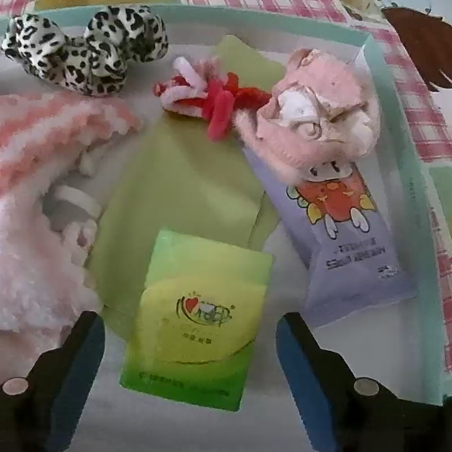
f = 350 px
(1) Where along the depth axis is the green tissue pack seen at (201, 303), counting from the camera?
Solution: It's 12 cm away.
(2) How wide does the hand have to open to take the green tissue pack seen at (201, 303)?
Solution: roughly 4 cm
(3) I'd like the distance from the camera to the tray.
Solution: That's 13 cm.
